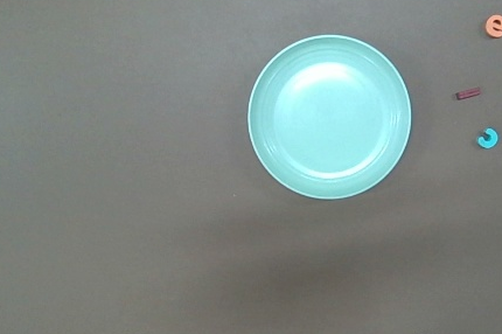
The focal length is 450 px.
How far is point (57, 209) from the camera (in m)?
0.593
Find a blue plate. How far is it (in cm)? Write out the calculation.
Location: (328, 116)
Endpoints: (329, 35), (329, 199)
Size in pixels = 199 - 35 = 164 px
Physical size ~ 19.8 cm
Distance = focal length * physical size / size in pixels = 450 * 19.8 / 164 = 54.3 cm
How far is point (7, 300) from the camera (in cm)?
61.5
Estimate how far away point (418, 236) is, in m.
0.599
